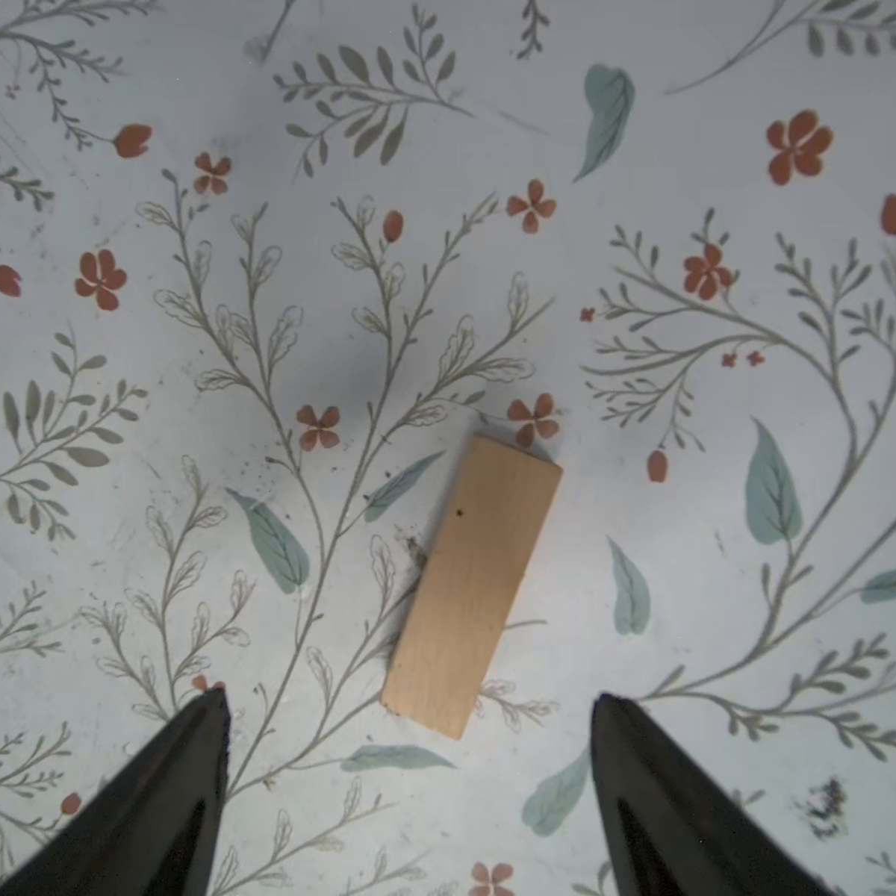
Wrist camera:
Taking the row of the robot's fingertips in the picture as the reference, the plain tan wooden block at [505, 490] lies above it.
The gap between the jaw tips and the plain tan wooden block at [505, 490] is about 5.7 cm.
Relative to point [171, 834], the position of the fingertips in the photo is higher.
